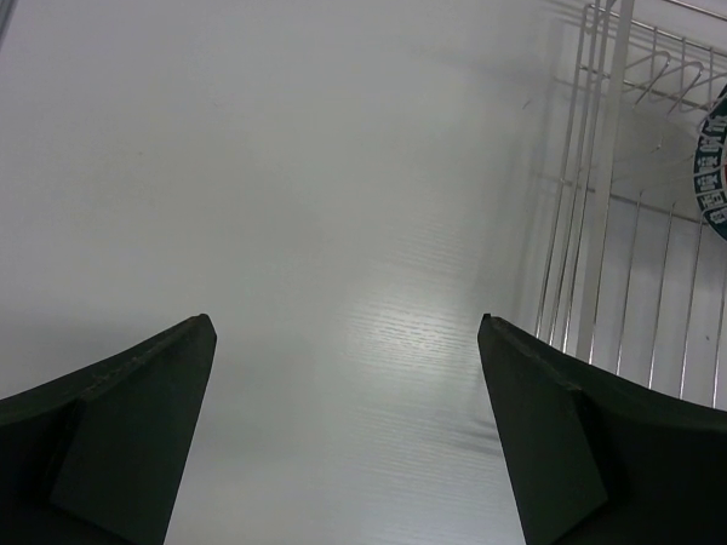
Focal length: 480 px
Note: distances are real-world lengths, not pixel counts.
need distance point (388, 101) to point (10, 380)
The distance is about 340 mm.

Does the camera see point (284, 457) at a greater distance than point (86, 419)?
Yes

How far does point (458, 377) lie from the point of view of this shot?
Roughly 365 mm.

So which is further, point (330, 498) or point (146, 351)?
I think point (330, 498).

